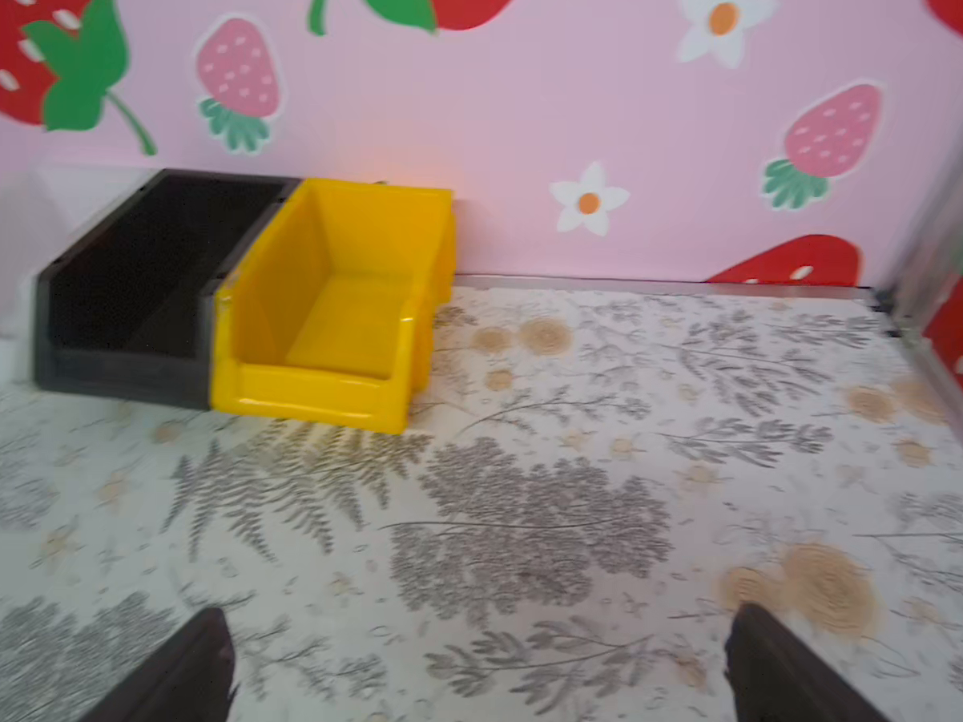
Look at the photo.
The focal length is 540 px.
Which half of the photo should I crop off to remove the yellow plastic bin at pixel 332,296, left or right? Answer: left
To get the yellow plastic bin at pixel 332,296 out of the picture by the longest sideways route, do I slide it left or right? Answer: right
